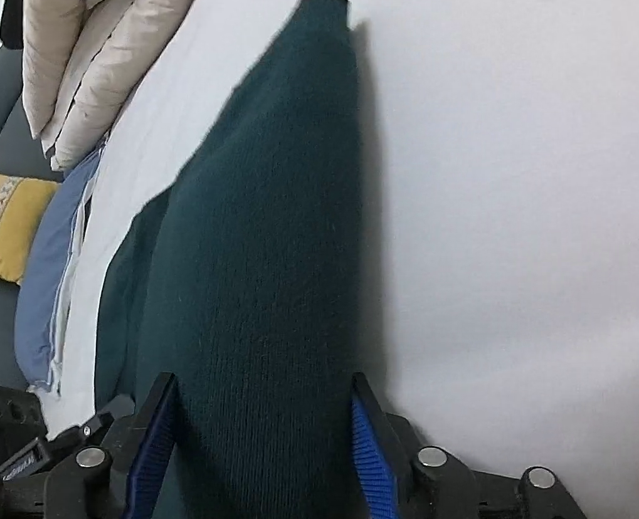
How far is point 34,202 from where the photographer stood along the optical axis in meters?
1.15

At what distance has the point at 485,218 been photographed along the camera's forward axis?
101 millimetres

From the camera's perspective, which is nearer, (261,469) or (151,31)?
(261,469)

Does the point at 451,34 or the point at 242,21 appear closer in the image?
the point at 451,34

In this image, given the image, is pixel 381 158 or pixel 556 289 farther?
pixel 381 158

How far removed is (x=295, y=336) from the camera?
0.11 m

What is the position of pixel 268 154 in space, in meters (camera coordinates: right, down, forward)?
(-0.017, -0.036, 0.129)

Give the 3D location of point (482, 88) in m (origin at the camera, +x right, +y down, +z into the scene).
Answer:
(0.055, -0.056, 0.110)

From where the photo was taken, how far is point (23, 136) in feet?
4.24

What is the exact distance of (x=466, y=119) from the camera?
113mm

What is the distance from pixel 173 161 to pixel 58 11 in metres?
0.69

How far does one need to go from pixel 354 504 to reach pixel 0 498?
3.87 inches

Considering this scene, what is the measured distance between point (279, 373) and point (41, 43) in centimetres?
104.8

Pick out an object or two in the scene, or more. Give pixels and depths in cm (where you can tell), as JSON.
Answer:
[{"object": "white bed", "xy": [553, 195]}, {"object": "sweater", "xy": [271, 257], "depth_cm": 11.6}]

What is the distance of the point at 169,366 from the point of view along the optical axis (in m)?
0.11

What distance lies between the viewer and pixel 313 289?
117 mm

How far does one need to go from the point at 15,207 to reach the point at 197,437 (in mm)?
1488

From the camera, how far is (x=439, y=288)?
4.19 inches
